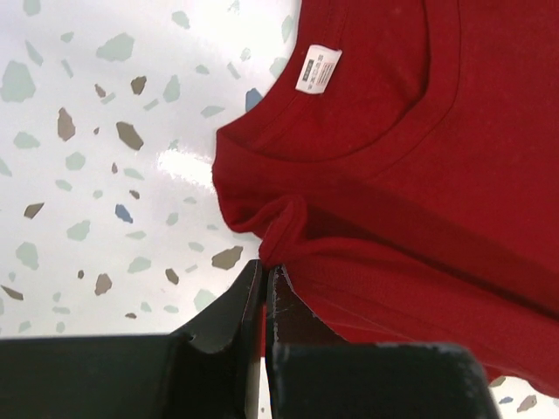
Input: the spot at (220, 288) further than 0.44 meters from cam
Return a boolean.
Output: False
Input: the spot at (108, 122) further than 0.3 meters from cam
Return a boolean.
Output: False
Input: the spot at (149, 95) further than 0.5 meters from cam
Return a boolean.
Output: False
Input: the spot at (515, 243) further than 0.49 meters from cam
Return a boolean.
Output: False
